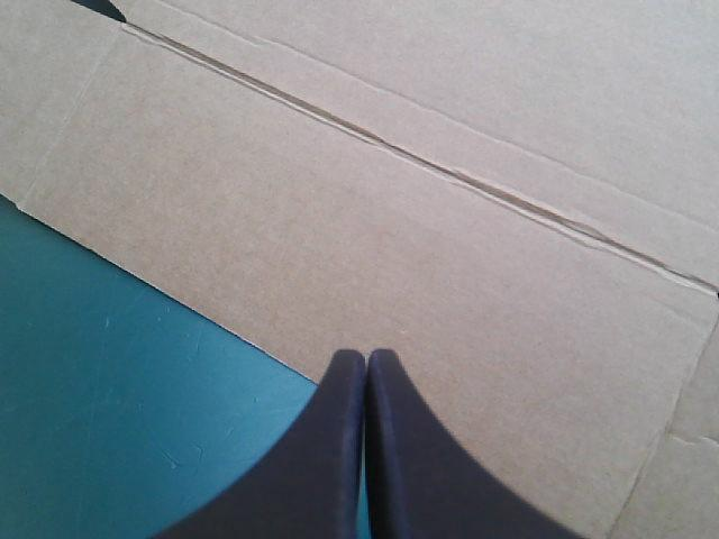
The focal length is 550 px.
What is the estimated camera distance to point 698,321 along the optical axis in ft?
0.72

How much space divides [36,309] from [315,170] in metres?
0.13

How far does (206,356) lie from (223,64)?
0.472 ft

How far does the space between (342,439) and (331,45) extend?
8.85 inches

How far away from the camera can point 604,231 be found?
229 millimetres

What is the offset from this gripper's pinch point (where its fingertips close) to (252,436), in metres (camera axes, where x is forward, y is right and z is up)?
(0.093, -0.042, -0.042)

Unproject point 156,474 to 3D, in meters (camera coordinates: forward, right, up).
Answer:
(0.211, -0.076, -0.087)

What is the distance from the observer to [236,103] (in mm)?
280

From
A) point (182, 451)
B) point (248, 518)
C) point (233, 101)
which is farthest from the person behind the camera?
point (233, 101)

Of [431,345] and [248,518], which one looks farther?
[431,345]

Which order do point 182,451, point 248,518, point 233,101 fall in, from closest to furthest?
point 248,518, point 182,451, point 233,101

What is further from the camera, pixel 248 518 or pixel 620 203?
pixel 620 203

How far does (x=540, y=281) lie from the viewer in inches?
9.20

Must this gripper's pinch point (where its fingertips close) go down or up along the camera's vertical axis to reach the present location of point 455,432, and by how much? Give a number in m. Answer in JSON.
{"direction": "down", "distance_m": 0.039}

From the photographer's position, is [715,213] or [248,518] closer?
[248,518]

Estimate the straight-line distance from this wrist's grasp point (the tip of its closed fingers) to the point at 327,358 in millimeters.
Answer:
103

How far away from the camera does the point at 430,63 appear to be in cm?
26.1

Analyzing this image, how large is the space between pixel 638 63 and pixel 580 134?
4.4 cm

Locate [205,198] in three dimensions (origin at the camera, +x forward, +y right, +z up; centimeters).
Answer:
(25.8, -7.1, 2.1)

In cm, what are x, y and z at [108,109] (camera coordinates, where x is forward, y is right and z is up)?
(27.6, -12.3, 6.6)

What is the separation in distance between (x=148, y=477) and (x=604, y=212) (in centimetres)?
20.7

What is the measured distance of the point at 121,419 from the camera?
0.22 m

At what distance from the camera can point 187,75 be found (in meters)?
0.28

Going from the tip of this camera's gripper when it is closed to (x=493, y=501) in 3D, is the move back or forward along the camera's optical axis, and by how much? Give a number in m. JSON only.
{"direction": "back", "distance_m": 0.055}

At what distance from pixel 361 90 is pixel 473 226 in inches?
3.23

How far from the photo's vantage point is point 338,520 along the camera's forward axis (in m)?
0.06

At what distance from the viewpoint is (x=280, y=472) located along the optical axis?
0.07 metres
